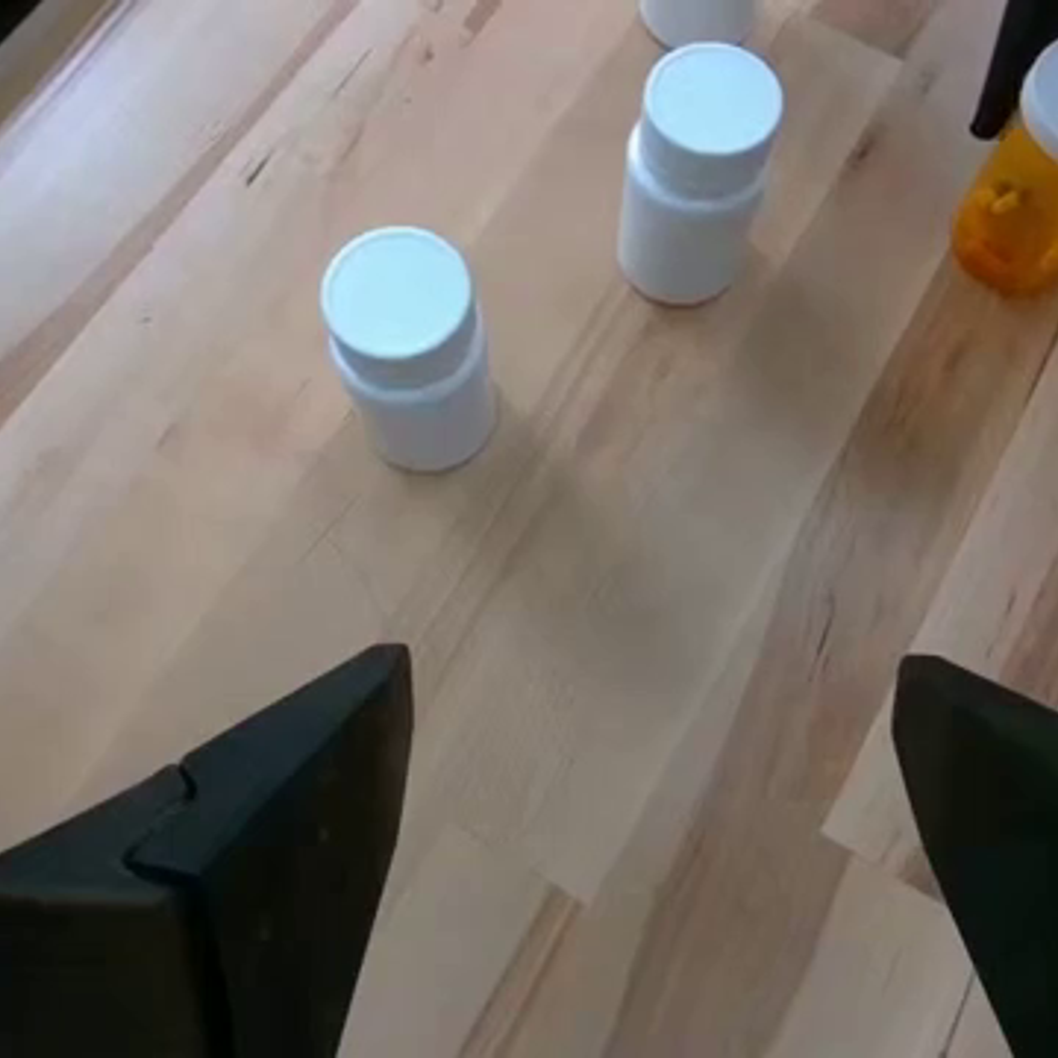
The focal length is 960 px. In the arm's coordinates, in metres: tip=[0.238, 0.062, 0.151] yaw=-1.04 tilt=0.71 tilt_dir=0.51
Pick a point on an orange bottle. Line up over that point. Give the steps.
Orange bottle: at (1041, 180)
Where the gripper would land: (613, 818)
Error right in the picture ≈ 0.117 m
Error up in the picture ≈ 0.164 m
Picture right, in the arm's axes = (cos(yaw), sin(yaw)) = (cos(-1.04), sin(-1.04)) = (0.506, -0.862)
Picture up, in the arm's axes = (-sin(yaw), cos(yaw)) = (0.862, 0.506)
Move = error right · picture right + error up · picture up = 0.117 · (0.506, -0.862) + 0.164 · (0.862, 0.506) = (0.201, -0.018) m
New position = tip + move = (0.238, 0.062) + (0.201, -0.018) = (0.439, 0.044) m
Distance to move = √(0.201² + (-0.018)²) = 0.202 m
Lined up already (within 0.02 m)? 0.202 ≥ 0.02, so no
